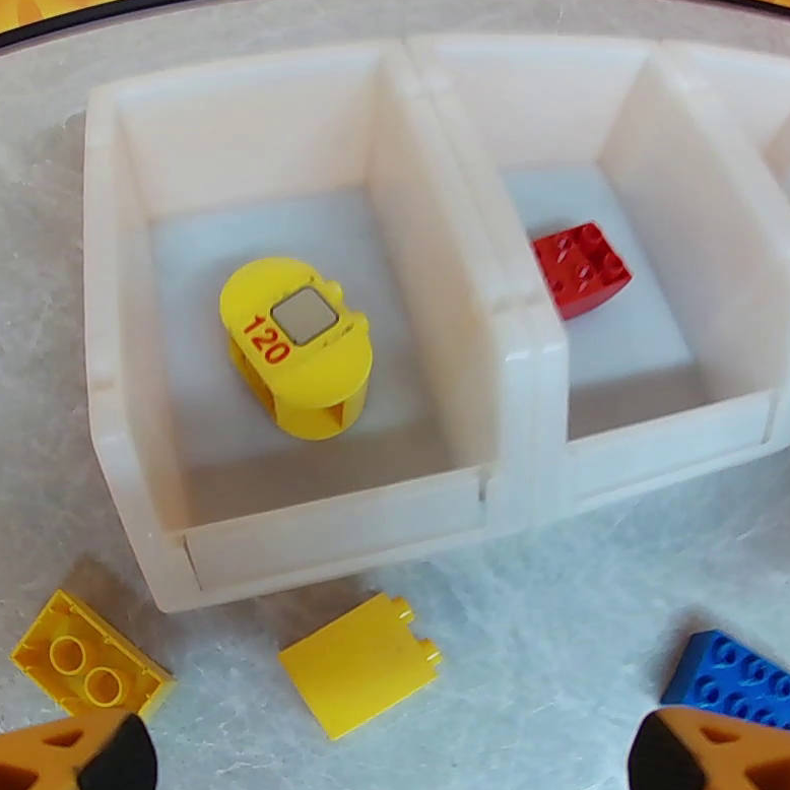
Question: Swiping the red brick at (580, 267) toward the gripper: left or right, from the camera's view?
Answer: left

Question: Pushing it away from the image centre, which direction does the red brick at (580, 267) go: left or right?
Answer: right

